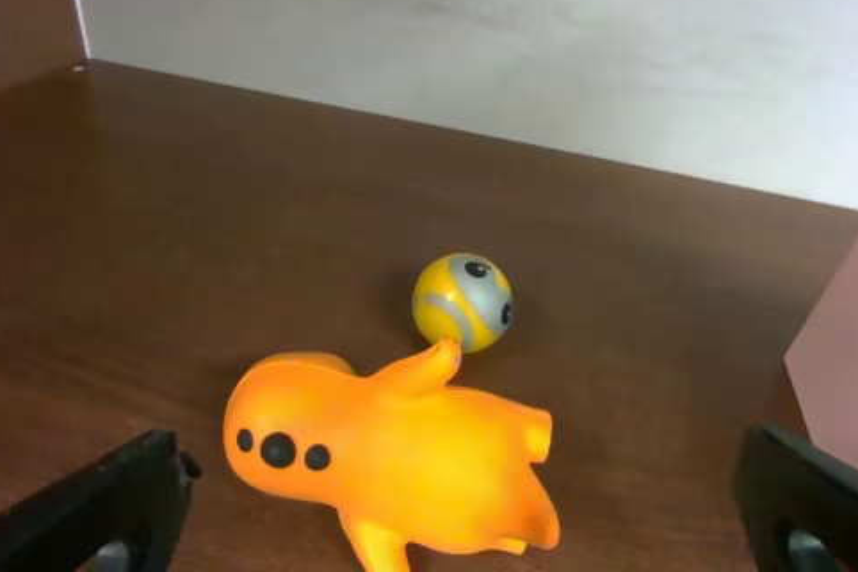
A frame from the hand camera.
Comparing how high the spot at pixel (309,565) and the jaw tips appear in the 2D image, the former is lower.
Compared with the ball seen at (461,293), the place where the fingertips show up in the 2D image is lower.
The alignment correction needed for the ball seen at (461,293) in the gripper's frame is 0.003m to the left and 0.082m down.
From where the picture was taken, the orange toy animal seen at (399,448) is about 0.214m away.
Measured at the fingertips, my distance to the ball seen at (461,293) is 0.212m.
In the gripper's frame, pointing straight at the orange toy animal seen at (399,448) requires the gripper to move down.
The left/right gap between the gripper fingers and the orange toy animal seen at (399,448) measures 0.025m to the left.
